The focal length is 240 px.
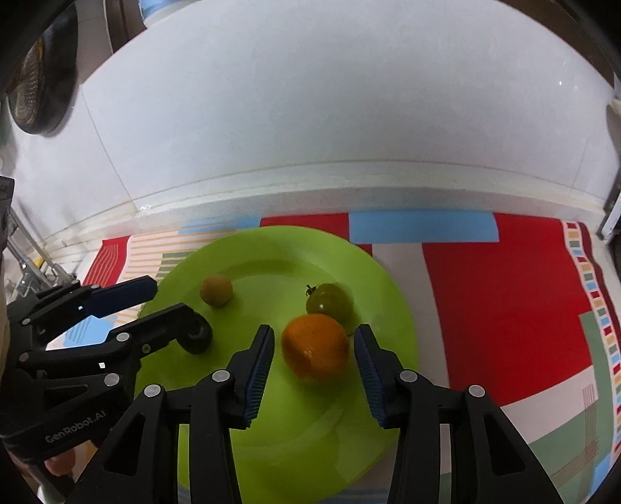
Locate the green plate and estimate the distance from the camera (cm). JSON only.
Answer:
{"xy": [349, 434], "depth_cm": 10.6}

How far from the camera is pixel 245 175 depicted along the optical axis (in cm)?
21.7

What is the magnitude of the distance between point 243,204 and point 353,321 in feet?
0.510

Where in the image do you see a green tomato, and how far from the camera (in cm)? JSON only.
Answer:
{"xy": [329, 303], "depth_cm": 14.9}

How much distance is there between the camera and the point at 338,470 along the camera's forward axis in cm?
9.1

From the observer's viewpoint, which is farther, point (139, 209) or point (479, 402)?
point (139, 209)

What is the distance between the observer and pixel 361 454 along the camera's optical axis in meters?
0.095

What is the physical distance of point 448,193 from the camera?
0.639ft

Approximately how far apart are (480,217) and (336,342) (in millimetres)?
198

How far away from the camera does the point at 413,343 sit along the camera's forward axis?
130mm

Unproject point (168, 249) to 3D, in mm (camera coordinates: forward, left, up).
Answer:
(241, 169, 20)

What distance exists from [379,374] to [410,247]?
149mm

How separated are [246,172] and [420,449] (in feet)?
0.789

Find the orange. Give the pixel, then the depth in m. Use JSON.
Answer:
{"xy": [315, 346], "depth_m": 0.114}

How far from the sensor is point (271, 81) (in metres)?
0.146

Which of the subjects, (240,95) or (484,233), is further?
(484,233)

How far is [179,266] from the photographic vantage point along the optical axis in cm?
19.8

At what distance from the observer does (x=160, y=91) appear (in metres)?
0.140

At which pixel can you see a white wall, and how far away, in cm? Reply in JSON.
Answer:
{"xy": [310, 116], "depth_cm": 17.0}

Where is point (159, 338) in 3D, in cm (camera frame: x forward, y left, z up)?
(10.5, 8.3, -3.8)
